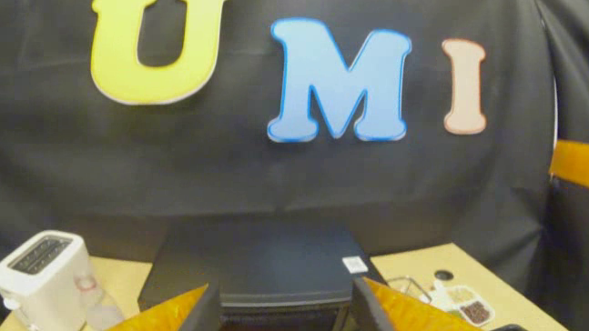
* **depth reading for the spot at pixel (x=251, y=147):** 0.625 meters
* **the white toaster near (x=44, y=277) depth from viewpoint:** 0.317 meters
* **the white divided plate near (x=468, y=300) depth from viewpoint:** 0.524 meters
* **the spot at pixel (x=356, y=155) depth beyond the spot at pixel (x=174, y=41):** 0.130 meters
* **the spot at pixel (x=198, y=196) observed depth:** 0.626 meters
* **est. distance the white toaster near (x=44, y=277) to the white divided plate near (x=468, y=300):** 0.865 meters
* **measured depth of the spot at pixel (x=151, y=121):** 0.568 meters
